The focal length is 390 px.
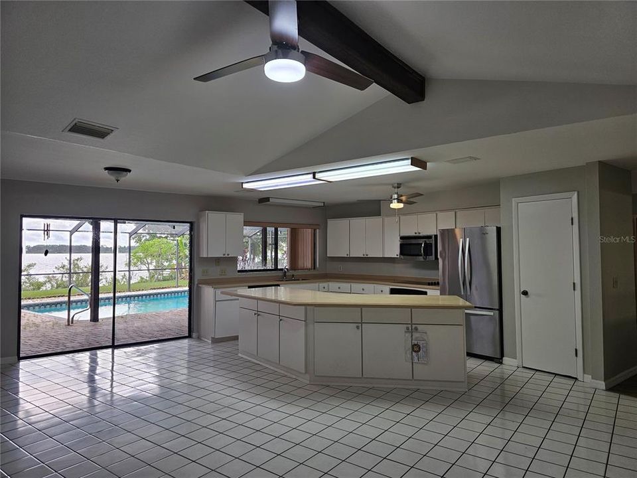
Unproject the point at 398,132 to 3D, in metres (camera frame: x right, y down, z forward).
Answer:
(0.74, -0.99, 3.61)

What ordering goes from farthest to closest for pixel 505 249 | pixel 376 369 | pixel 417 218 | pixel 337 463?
pixel 417 218 → pixel 505 249 → pixel 376 369 → pixel 337 463

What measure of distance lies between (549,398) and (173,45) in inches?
176

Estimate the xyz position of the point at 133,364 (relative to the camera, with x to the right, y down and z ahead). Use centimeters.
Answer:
(-239, 162, 505)

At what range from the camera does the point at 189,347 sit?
5941 millimetres

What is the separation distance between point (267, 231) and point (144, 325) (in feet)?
9.20

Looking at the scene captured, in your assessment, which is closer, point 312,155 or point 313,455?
point 313,455

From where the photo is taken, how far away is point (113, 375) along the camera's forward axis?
15.0 feet

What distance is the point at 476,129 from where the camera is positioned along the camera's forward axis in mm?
3207

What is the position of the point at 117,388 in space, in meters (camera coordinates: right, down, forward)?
(-2.13, 1.58, 4.14)

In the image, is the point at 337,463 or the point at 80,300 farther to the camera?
the point at 80,300

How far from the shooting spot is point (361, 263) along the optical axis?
26.8ft

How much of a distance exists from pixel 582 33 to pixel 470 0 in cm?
68

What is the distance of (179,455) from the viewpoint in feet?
9.02

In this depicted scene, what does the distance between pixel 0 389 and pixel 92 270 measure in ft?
6.88

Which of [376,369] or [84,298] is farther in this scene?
[84,298]

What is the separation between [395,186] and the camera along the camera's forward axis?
5789mm

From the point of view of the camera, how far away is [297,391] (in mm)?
4004

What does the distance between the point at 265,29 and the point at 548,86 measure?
2.10 m

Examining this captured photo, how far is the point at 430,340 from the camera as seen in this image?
396 centimetres

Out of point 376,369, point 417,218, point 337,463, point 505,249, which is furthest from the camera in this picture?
point 417,218

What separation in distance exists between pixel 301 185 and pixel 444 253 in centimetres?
232

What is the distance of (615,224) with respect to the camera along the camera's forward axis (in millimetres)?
4398
